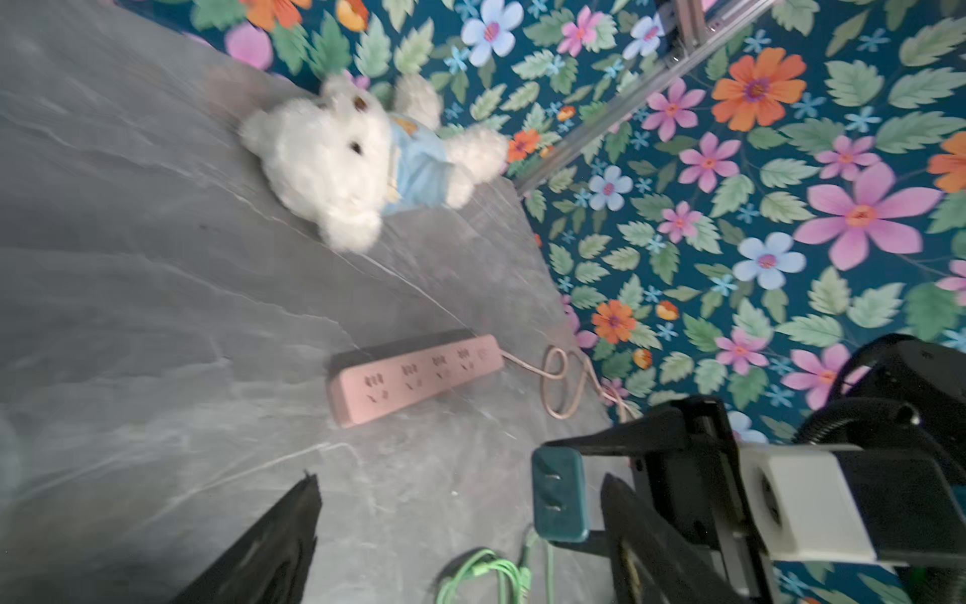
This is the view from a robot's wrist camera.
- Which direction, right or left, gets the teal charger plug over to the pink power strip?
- Left
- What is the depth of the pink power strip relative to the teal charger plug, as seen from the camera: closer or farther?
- Farther
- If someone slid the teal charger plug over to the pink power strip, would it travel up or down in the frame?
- Up
